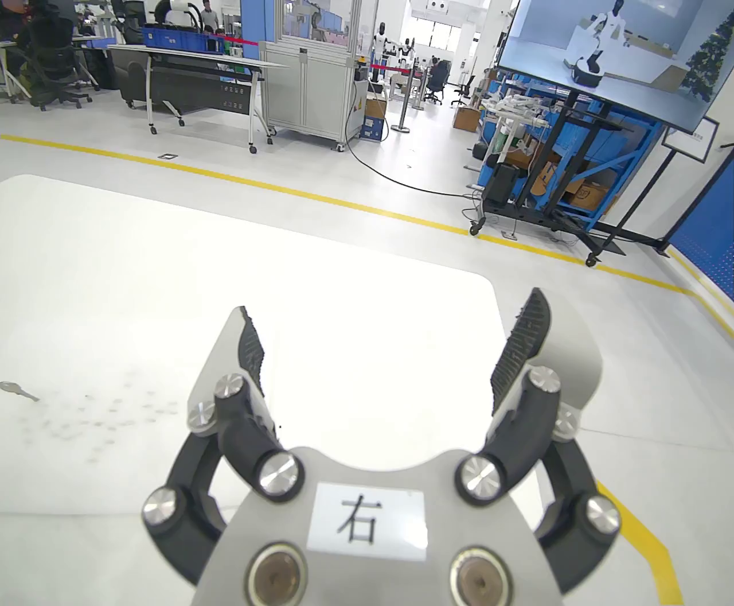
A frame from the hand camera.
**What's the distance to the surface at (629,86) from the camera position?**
152.2 cm.

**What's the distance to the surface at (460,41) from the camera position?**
553.0 cm.

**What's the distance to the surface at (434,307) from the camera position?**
43.2 cm.

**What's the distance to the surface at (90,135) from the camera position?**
250.3 cm.

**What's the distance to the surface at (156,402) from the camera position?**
26.1 cm.

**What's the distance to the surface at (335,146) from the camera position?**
329.7 cm.

